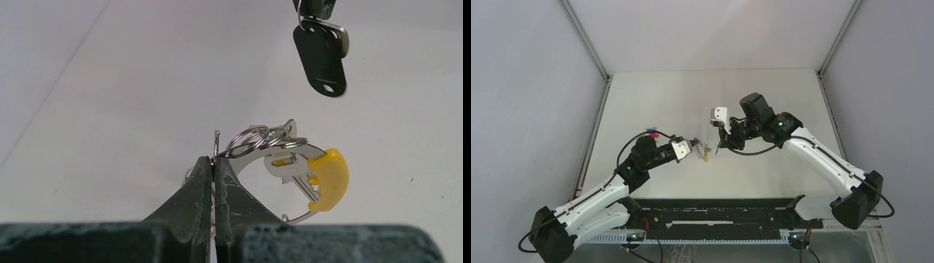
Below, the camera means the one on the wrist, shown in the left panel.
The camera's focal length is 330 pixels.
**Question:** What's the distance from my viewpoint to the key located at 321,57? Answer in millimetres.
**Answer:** The estimated depth of the key located at 321,57 from the camera is 151 millimetres.

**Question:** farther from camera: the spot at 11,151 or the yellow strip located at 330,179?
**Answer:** Comparing the yellow strip located at 330,179 and the spot at 11,151, the more distant object is the spot at 11,151.

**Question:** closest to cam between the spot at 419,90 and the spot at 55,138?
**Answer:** Between the spot at 419,90 and the spot at 55,138, the one closer to the camera is the spot at 419,90.

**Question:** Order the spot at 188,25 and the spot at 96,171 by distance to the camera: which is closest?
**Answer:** From the camera's viewpoint, the closer of the spot at 188,25 and the spot at 96,171 is the spot at 96,171.

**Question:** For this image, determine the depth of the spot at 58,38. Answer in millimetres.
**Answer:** The range from the camera to the spot at 58,38 is 630 millimetres.

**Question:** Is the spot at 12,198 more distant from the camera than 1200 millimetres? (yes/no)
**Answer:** No

